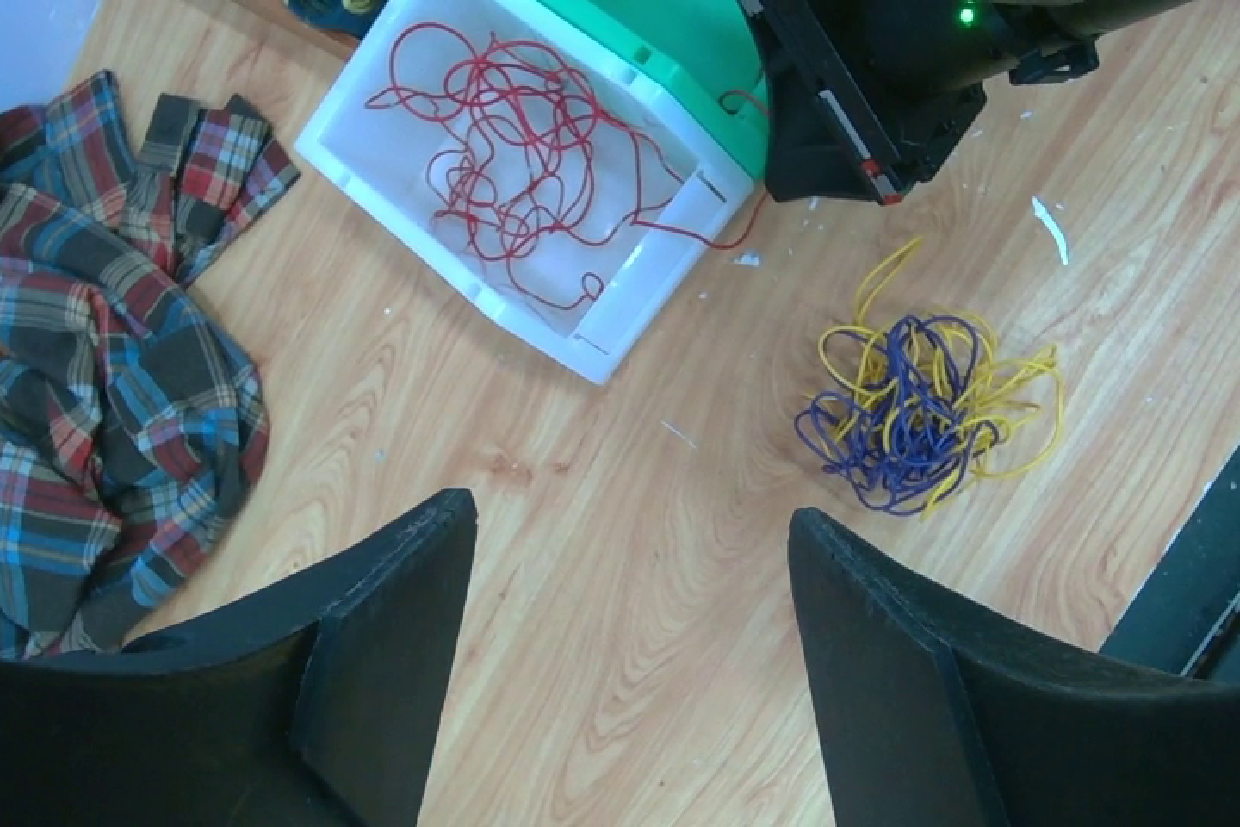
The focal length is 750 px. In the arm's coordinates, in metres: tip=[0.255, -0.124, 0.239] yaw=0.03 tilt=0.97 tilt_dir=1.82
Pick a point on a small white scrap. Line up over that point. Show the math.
Small white scrap: at (1042, 214)
Where the gripper would land: (773, 490)
Offset right in the image ≈ 0.121 m
Offset up in the image ≈ 0.127 m
Image right, in the arm's axes = (cos(yaw), sin(yaw)) = (cos(0.03), sin(0.03)) = (1.000, 0.030)
Image up, in the arm's axes = (-sin(yaw), cos(yaw)) = (-0.030, 1.000)
Move = offset right · image right + offset up · image up = 0.121 · (1.000, 0.030) + 0.127 · (-0.030, 1.000) = (0.117, 0.131) m
New position = tip + move = (0.255, -0.124) + (0.117, 0.131) = (0.372, 0.007) m
Distance to move = √(0.117² + 0.131²) = 0.176 m
Already lined up (within 0.02 m)? 0.176 ≥ 0.02, so no
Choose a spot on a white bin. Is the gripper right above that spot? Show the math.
White bin: at (369, 147)
Where the gripper would land: (773, 490)
Offset right in the image ≈ -0.191 m
Offset up in the image ≈ 0.165 m
Image right, in the arm's axes = (cos(yaw), sin(yaw)) = (cos(0.03), sin(0.03)) = (1.000, 0.030)
Image up, in the arm's axes = (-sin(yaw), cos(yaw)) = (-0.030, 1.000)
Move = offset right · image right + offset up · image up = -0.191 · (1.000, 0.030) + 0.165 · (-0.030, 1.000) = (-0.196, 0.159) m
New position = tip + move = (0.255, -0.124) + (-0.196, 0.159) = (0.059, 0.035) m
Distance to move = √((-0.196)² + 0.159²) = 0.252 m
Lined up (within 0.02 m)? 0.252 ≥ 0.02, so no
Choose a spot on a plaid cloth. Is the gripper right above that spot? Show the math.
Plaid cloth: at (80, 429)
Where the gripper would land: (773, 490)
Offset right in the image ≈ -0.410 m
Offset up in the image ≈ 0.024 m
Image right, in the arm's axes = (cos(yaw), sin(yaw)) = (cos(0.03), sin(0.03)) = (1.000, 0.030)
Image up, in the arm's axes = (-sin(yaw), cos(yaw)) = (-0.030, 1.000)
Move = offset right · image right + offset up · image up = -0.410 · (1.000, 0.030) + 0.024 · (-0.030, 1.000) = (-0.411, 0.012) m
New position = tip + move = (0.255, -0.124) + (-0.411, 0.012) = (-0.156, -0.112) m
Distance to move = √((-0.411)² + 0.012²) = 0.411 m
Lined up (within 0.02 m)? 0.411 ≥ 0.02, so no
